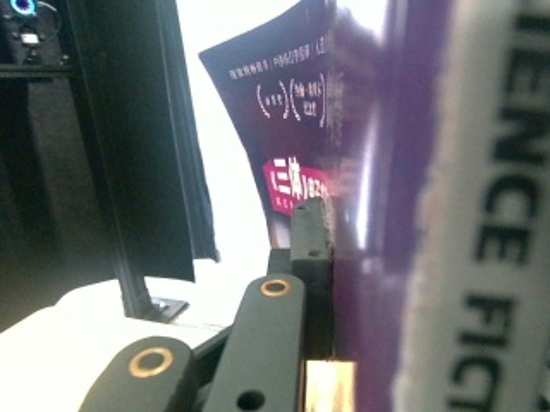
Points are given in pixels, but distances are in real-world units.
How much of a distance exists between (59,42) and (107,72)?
17.2 cm

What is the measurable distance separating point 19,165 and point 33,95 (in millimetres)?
252

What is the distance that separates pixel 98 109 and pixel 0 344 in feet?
3.424

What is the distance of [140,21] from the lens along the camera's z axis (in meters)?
1.347

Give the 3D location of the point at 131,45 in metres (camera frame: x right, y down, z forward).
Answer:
(-0.510, -0.576, 1.379)

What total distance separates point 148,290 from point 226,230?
0.496 metres

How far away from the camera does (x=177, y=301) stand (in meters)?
1.758

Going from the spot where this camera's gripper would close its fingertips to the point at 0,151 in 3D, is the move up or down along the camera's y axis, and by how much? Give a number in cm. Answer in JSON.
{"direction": "up", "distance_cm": 18.3}

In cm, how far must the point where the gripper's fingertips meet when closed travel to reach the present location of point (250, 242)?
191.6

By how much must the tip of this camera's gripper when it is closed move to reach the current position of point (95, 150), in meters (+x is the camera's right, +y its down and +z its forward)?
(-0.693, -0.218, 1.360)

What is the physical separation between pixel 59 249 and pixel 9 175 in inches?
13.28

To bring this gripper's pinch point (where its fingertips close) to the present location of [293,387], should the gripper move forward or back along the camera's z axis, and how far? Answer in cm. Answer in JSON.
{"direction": "back", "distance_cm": 5.6}

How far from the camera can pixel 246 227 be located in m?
1.984

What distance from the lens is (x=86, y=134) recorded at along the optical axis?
145.8cm

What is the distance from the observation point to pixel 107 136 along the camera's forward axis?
1.476 meters

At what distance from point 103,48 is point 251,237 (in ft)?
3.517

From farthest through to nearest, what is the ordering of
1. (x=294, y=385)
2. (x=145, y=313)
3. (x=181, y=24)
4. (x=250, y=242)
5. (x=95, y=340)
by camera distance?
(x=250, y=242), (x=145, y=313), (x=181, y=24), (x=95, y=340), (x=294, y=385)

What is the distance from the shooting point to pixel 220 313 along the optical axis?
1.638 metres

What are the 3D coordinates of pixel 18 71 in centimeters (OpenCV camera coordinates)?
(-83.7, -44.3, 129.2)

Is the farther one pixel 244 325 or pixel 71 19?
pixel 71 19

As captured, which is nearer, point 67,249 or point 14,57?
point 14,57

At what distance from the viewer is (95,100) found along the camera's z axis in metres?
1.423

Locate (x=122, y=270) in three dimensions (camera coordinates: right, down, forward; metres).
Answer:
(-0.627, 0.268, 1.609)

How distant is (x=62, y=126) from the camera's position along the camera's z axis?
4.759 feet

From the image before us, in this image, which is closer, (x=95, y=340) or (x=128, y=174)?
(x=95, y=340)

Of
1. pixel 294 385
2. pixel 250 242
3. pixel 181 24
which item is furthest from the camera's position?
pixel 250 242

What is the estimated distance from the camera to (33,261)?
1.422 metres
